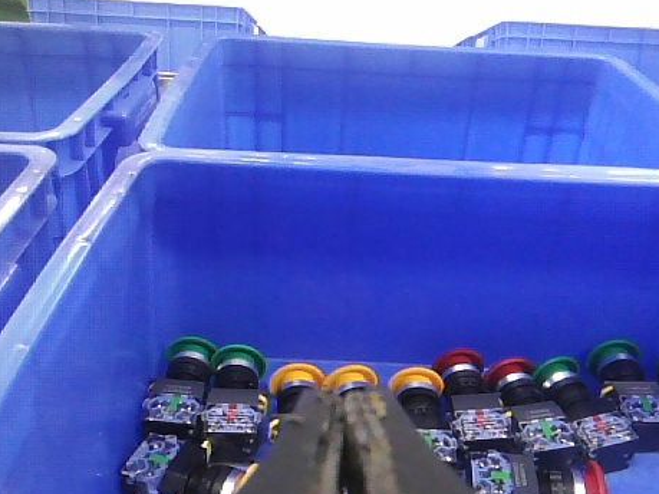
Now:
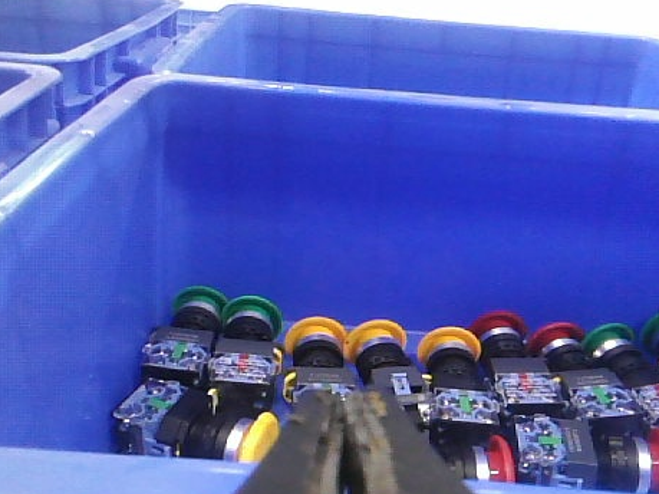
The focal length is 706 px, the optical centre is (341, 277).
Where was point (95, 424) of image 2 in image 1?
[105, 480]
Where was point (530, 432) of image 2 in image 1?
[484, 468]
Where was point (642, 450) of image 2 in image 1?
[578, 481]
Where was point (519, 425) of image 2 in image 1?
[474, 461]
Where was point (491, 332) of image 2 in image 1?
[453, 368]
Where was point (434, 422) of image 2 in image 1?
hidden
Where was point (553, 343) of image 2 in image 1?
[507, 378]
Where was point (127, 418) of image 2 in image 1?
[132, 474]
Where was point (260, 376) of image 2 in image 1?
[248, 425]
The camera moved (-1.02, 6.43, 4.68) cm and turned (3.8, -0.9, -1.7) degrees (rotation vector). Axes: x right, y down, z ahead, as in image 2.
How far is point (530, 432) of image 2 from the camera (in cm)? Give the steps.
In image 1: (484, 468)
Lens distortion: small
Corrected for the turn = (484, 468) rotated by (-3.8, 0.9, 1.7) degrees = (492, 524)
Shift in y = 524 - 432 = 92 px
Pixels from centre = 524 - 277 = 247 px
Depth = (focal length * move down - pixels from centre * move ahead) / shift = (706 * 6.43 - 247 * 4.68) / 92 = (4539.58 - 1155.96) / 92 = 3383.62 / 92 = 36.8 cm
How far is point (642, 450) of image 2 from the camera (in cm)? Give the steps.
In image 1: (578, 481)
Lens distortion: small
Corrected for the turn = (578, 481) rotated by (-3.8, 0.9, 1.7) degrees = (589, 541)
Shift in y = 541 - 450 = 91 px
Pixels from centre = 541 - 277 = 264 px
Depth = (focal length * move down - pixels from centre * move ahead) / shift = (706 * 6.43 - 264 * 4.68) / 91 = (4539.58 - 1235.52) / 91 = 3304.06 / 91 = 36.3 cm
